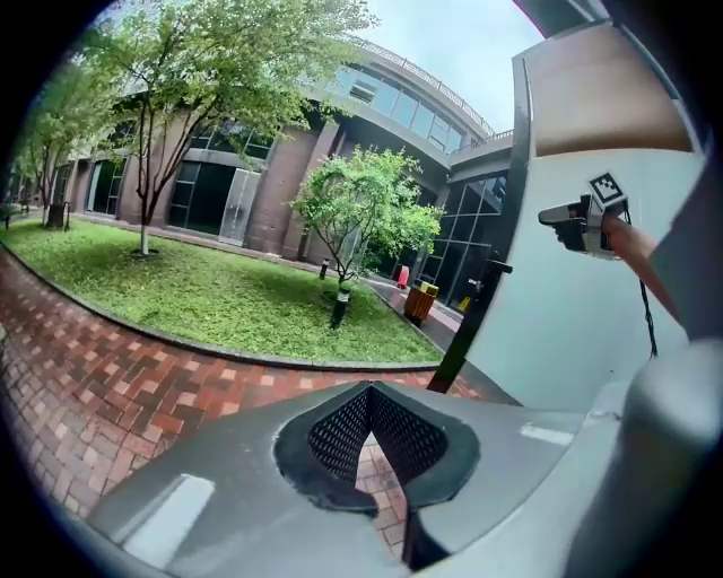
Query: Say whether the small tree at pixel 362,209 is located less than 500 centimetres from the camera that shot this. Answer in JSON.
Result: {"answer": true}
